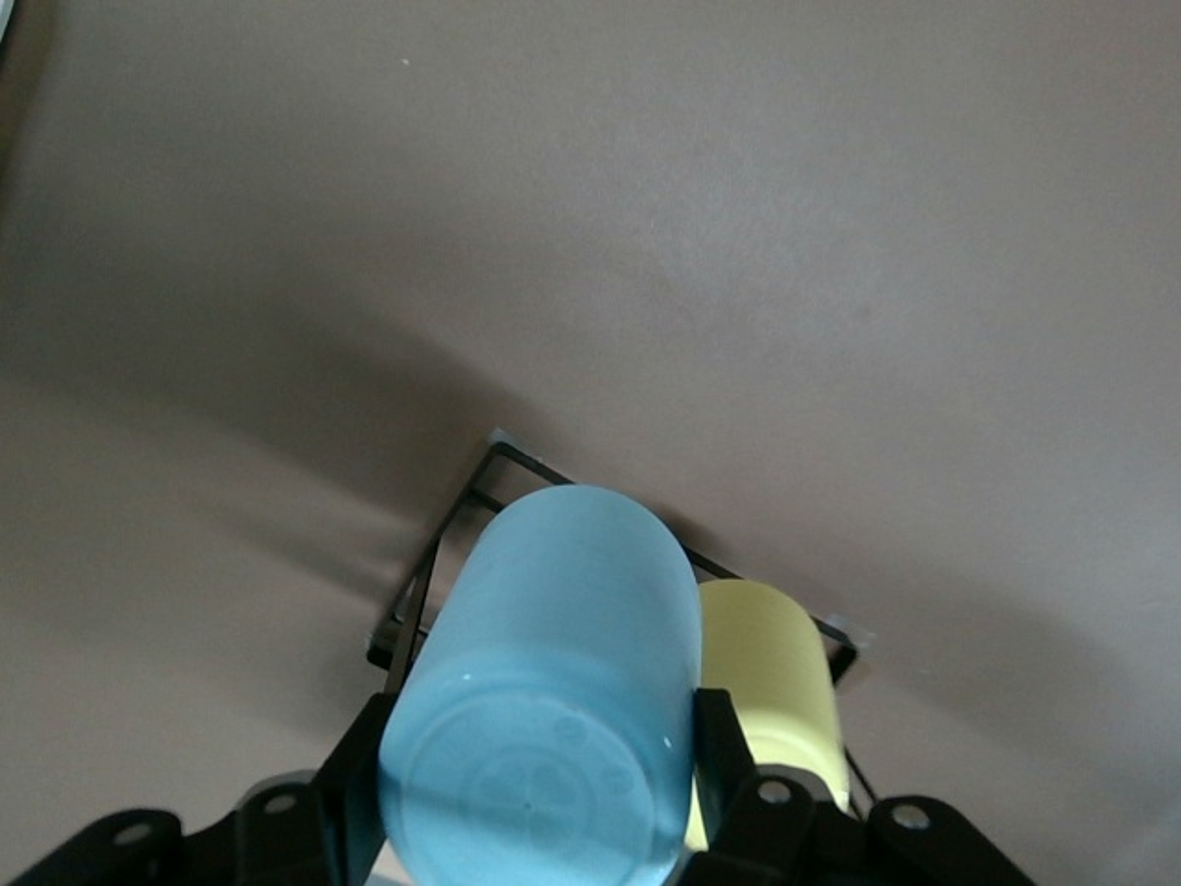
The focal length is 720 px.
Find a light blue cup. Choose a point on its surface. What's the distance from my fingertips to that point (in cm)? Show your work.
Where the fingertips would meet: at (551, 721), depth ≈ 16.4 cm
Light blue cup: at (539, 739), depth ≈ 12.3 cm
Forward = object depth - fingertip depth = 12.3 - 16.4 = -4.1 cm
Right of the fingertips ≈ 0.1 cm
Down from the fingertips ≈ -1.2 cm
Straight-line distance = √(forward² + right² + down²) = √((-4.1)² + 0.1² + (-1.2)²) = 4.3 cm
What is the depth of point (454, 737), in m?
0.124
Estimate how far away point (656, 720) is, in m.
0.126
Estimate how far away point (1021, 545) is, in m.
0.389
